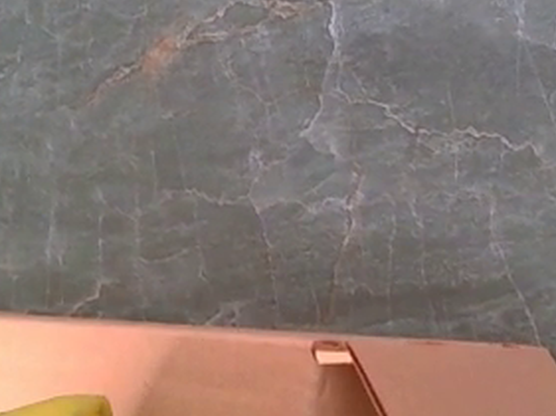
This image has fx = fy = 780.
Is pixel (475,379) nearer the camera than pixel (242,6), or is it the reverse?
pixel (475,379)
Pixel (408,313) vs pixel (527,405): is the first one farther from the camera?
yep
Looking at this photo, what's the depth of pixel (145,153)?
~9.6 inches
From where this photo was taken, how far away is pixel (315,264)?
~8.2 inches
What is the distance between the camera and pixel (196,96)?
~9.3 inches
Judging from the image, how far is pixel (408,313) from pixel (145,153)?
~3.9 inches
